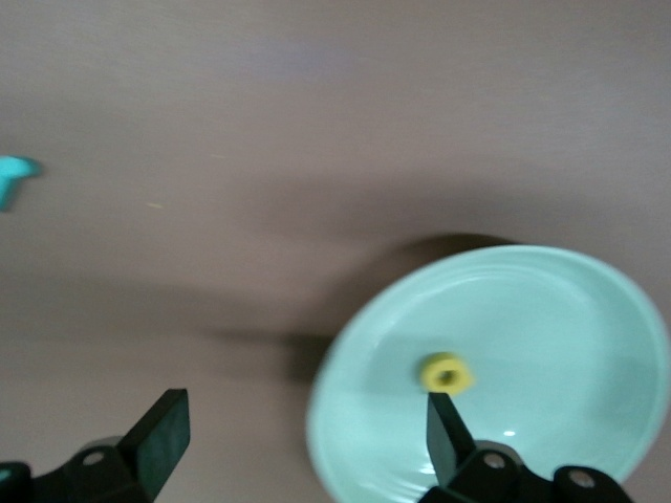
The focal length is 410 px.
Prompt: What distance is the spot at pixel (399, 252) from the camera at? Tell me briefly.
Response: The spot at pixel (399, 252) sits 21.5 centimetres from the camera.

Prompt: What distance is the spot at pixel (520, 269) from the camera at? Tell me briefly.
Response: The spot at pixel (520, 269) sits 21.0 centimetres from the camera.

Prompt: What distance is the spot at pixel (130, 346) from the camera at? Tell me briefly.
Response: The spot at pixel (130, 346) sits 22.0 centimetres from the camera.

Prompt: What distance is the spot at pixel (266, 321) from the camera at? Tell me briefly.
Response: The spot at pixel (266, 321) sits 22.2 centimetres from the camera.

Prompt: What distance is the spot at pixel (290, 144) from the camera at? Tell me briefly.
Response: The spot at pixel (290, 144) sits 19.5 centimetres from the camera.

Prompt: What distance is the spot at pixel (87, 483) from the camera at? Tell me briefly.
Response: The spot at pixel (87, 483) sits 9.7 centimetres from the camera.

Prompt: Work out how far the spot at pixel (429, 422) is from the camera's viewpoint. Tell me briefly.
Response: The depth of the spot at pixel (429, 422) is 14.2 centimetres.

Prompt: So how far is the spot at pixel (290, 144) from the spot at pixel (520, 269)? Use a full sentence.
Response: The 3D distance between the spot at pixel (290, 144) and the spot at pixel (520, 269) comes to 13.3 centimetres.

